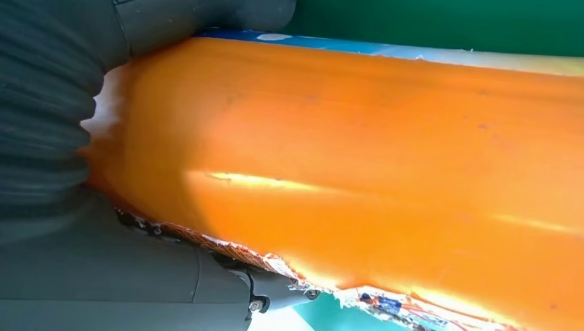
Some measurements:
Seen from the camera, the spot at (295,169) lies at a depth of 0.071 m.
